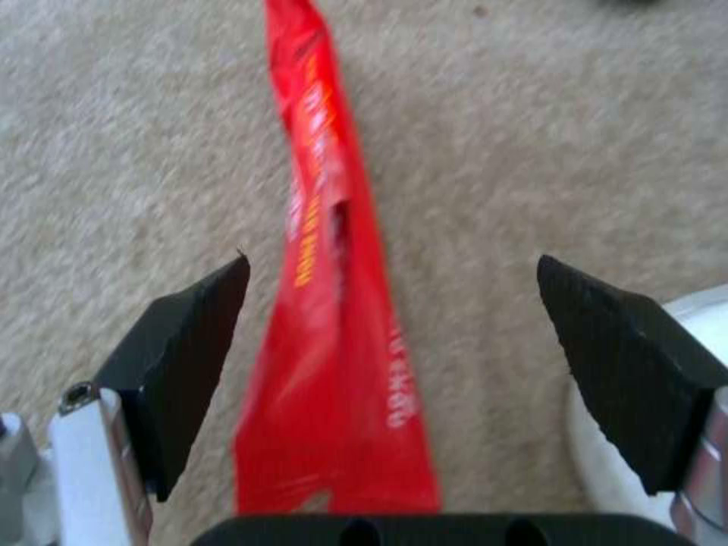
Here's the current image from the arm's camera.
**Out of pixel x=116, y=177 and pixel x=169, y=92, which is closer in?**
pixel x=116, y=177

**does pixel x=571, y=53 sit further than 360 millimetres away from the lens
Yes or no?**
no

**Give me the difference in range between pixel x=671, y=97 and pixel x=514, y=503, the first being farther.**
about 83 millimetres

